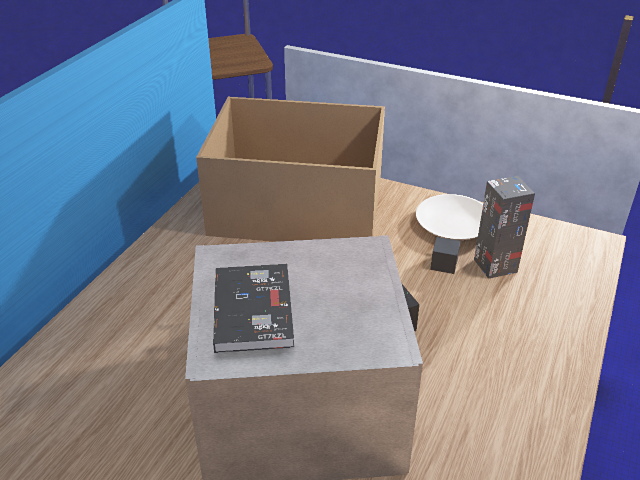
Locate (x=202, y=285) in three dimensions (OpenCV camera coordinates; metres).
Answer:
(-0.193, 0.075, 1.181)

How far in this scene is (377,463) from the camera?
1.18 metres

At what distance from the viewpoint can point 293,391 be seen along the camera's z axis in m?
1.05

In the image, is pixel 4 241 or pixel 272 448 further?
pixel 4 241

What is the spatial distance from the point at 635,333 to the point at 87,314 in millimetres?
1925

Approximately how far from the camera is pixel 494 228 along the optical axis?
60.26 inches

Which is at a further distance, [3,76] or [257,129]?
[3,76]

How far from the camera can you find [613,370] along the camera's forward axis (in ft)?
7.91

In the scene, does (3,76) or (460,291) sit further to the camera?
(3,76)

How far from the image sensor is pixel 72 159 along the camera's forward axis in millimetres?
1551

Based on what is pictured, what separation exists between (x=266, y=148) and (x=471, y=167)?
0.66 meters

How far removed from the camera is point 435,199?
70.98 inches

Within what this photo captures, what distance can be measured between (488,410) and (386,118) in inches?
44.42

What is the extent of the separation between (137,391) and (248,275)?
1.200 ft

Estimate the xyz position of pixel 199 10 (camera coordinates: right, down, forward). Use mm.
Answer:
(-311, -593, 1853)

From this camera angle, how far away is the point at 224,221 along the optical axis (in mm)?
1694

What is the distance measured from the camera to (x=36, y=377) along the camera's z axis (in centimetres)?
137.5
